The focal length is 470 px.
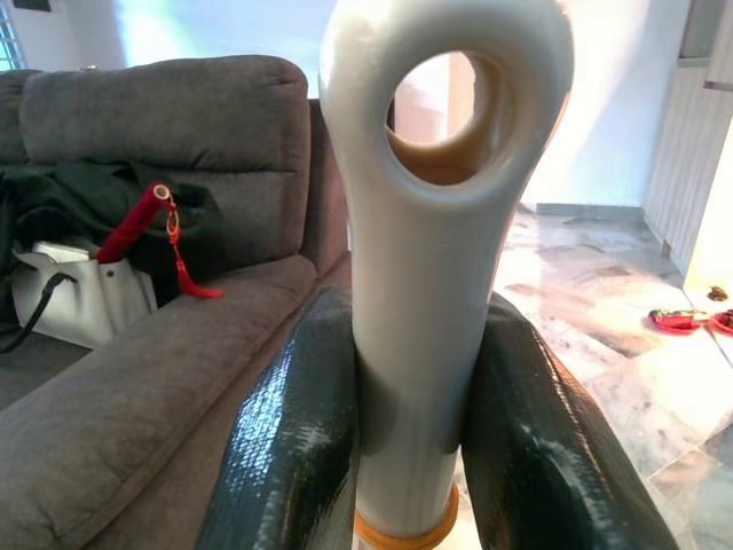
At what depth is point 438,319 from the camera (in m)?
0.064

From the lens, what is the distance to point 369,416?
0.077 m

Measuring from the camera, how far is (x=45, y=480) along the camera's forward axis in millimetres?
469

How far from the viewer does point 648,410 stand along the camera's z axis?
1284 millimetres

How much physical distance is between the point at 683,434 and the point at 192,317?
1.236 meters

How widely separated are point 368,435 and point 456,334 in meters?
0.027

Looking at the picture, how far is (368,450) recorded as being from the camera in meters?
0.082

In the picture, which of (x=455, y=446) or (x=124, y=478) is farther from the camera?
(x=124, y=478)

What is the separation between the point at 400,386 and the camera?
71 millimetres

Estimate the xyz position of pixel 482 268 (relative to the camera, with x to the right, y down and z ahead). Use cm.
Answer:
(1.6, -0.1, 6.5)

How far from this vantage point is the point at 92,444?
51.1 centimetres

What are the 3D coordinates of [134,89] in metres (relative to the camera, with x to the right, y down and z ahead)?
(-0.470, -0.366, 0.926)

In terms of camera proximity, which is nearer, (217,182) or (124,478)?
(124,478)

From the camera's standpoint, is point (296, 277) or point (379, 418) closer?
point (379, 418)

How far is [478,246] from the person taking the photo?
2.46 inches

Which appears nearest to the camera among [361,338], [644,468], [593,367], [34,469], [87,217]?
[361,338]

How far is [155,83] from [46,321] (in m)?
0.498

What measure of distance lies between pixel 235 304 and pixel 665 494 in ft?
3.372

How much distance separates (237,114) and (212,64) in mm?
105

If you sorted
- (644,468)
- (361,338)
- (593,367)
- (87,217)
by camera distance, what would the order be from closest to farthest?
1. (361,338)
2. (87,217)
3. (644,468)
4. (593,367)

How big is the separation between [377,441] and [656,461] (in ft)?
4.362

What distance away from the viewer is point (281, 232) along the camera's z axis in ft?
3.058

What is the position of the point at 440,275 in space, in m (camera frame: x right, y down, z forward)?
(0.009, 0.000, 0.061)
